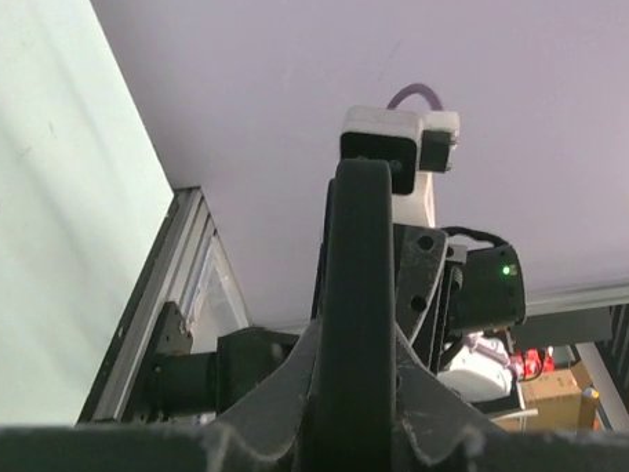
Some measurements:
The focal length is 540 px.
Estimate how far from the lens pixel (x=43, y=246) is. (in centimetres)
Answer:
42.6 cm
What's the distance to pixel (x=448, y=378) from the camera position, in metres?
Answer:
0.467 m
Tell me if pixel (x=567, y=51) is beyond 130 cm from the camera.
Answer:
no
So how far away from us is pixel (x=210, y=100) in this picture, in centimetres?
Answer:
70.1 cm
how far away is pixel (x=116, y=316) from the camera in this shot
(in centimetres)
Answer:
51.8 cm
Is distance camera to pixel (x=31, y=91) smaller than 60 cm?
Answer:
yes
